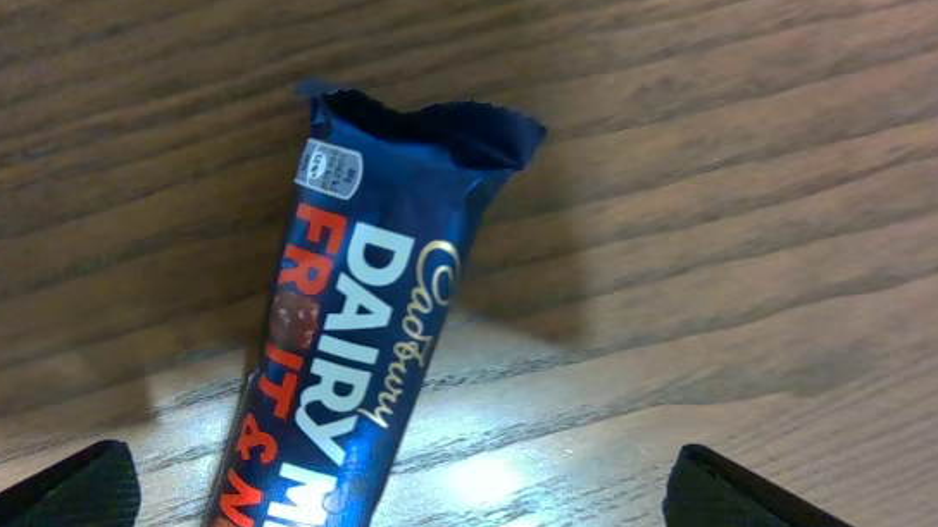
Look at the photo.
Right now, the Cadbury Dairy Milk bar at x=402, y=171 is 2.0 inches from the gripper tips.
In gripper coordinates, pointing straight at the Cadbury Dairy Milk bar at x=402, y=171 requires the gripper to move up.
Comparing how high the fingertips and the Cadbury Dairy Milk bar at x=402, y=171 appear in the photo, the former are lower.
